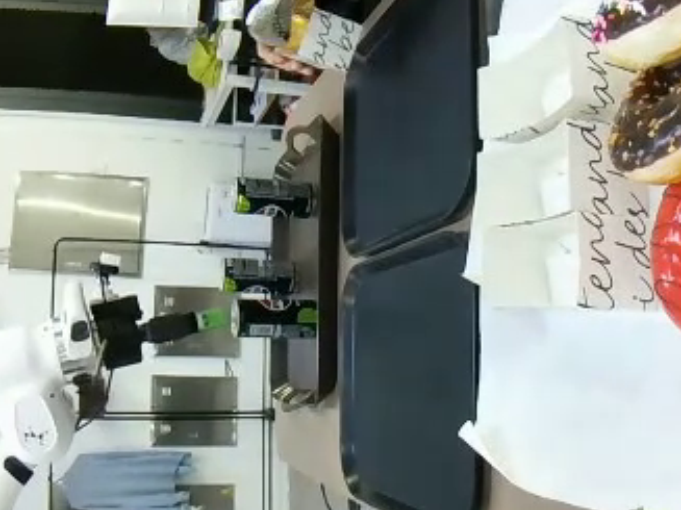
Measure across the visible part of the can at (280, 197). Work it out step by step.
Physical size ≈ 10.8 cm
Edge pixels: (235, 195), (312, 200)
Apparent size = √((312 − 235)² + (200 − 195)²) = 77 px
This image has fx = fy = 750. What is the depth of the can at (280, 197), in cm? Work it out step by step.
Distance = focal length × physical size ÷ apparent size = 750 × 10.8 ÷ 77 = 105.2 cm
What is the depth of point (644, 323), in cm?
40.3
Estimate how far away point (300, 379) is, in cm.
109.8
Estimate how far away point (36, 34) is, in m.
3.203
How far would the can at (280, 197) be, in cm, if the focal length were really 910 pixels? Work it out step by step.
Distance = focal length × physical size ÷ apparent size = 910 × 10.8 ÷ 77 = 127.6 cm
